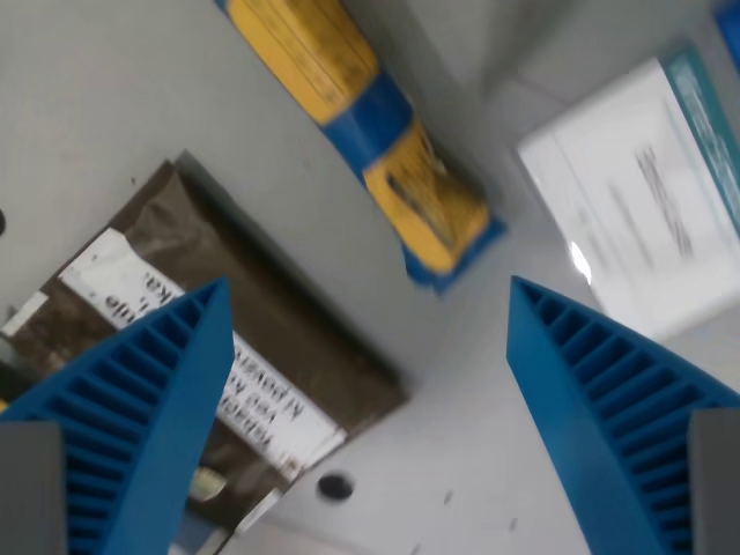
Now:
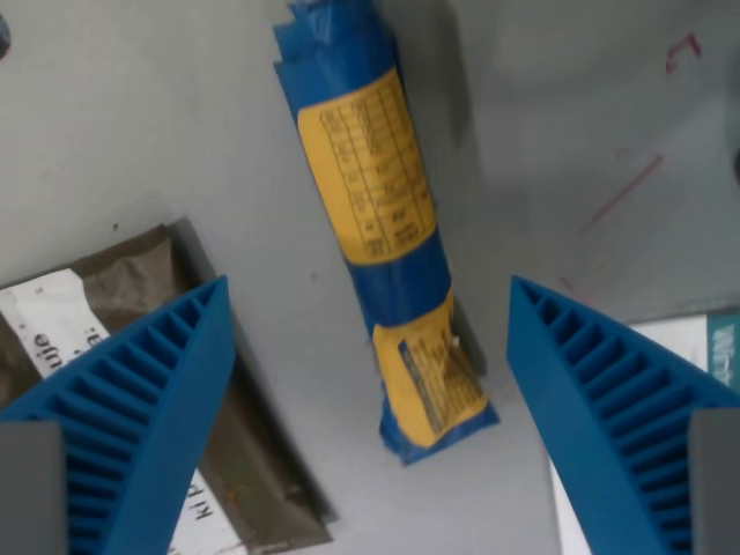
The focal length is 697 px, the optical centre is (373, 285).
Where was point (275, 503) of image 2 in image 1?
[351, 380]
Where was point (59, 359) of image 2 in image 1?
[131, 312]
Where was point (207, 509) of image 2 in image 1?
[298, 406]
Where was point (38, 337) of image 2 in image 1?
[108, 299]
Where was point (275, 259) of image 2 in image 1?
[269, 159]
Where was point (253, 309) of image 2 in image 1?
[268, 211]
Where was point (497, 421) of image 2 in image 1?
[506, 228]
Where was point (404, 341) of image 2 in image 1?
[390, 175]
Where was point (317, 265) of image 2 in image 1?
[305, 151]
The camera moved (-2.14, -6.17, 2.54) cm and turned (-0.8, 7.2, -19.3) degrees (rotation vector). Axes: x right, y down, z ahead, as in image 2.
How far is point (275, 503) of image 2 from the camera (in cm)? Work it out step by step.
Same point in image 1: (351, 380)
Lens distortion: small
Corrected for the turn = (351, 380) rotated by (0.8, -7.2, 19.3) degrees = (235, 344)
Shift in y = 344 − 503 = -159 px
Pixels from centre = 344 − 285 = 59 px
Depth = (focal length × move down − pixels from centre × move ahead) / shift = (697 × (-6.17) − 59 × 2.54) / (-159) = (-4300.49 − 149.86) / (-159) = -4450.35 / (-159) = 28.0 cm
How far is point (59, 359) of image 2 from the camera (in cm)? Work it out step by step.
Same point in image 1: (131, 312)
Lens distortion: small
Corrected for the turn = (131, 312) rotated by (0.8, -7.2, 19.3) degrees = (36, 203)
Shift in y = 203 − 359 = -156 px
Pixels from centre = 203 − 285 = -82 px
Depth = (focal length × move down − pixels from centre × move ahead) / shift = (697 × (-6.17) − (-82) × 2.54) / (-156) = (-4300.49 − (-208.28)) / (-156) = -4092.21 / (-156) = 26.2 cm
